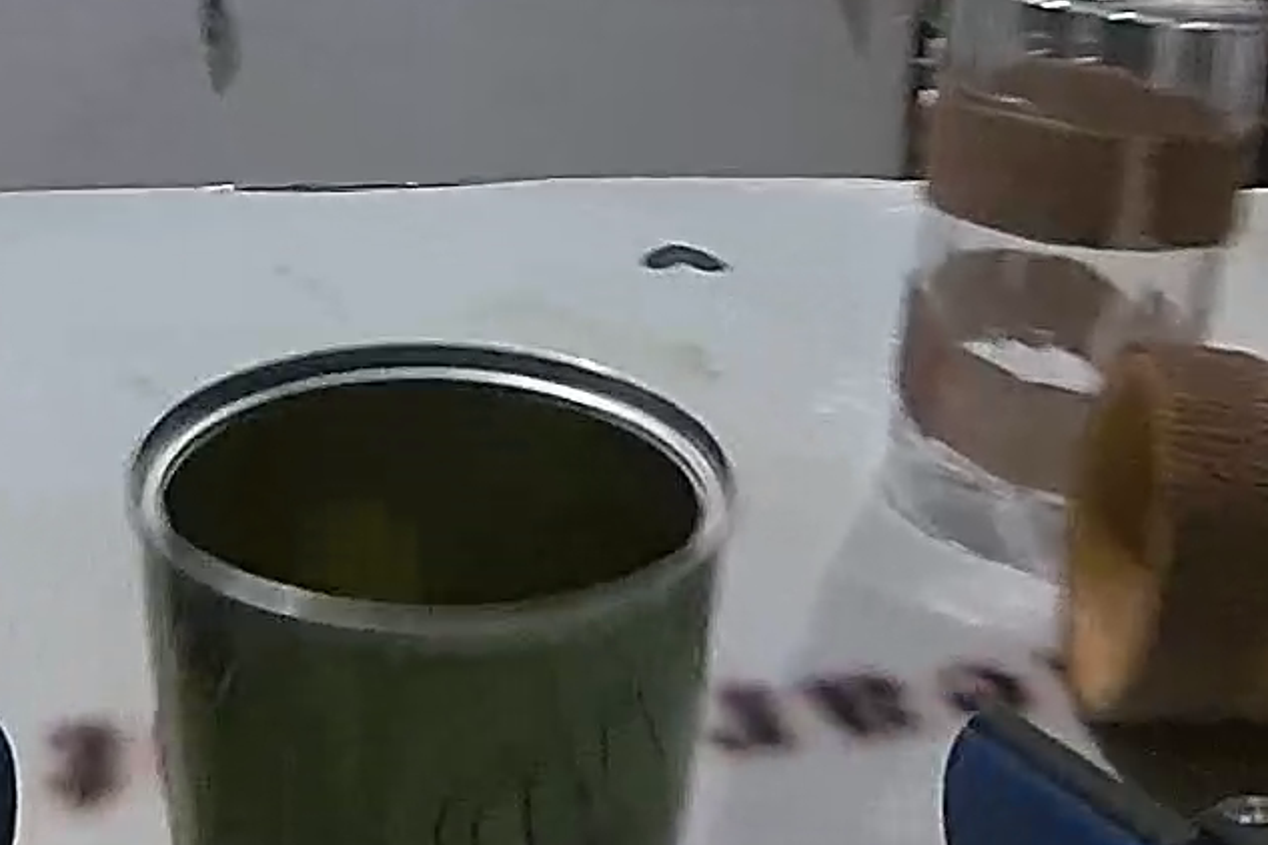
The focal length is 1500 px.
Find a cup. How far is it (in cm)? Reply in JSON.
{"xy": [487, 809], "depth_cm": 16.0}
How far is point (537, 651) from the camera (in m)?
0.154
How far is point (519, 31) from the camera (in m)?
1.152
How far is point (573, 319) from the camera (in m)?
0.451
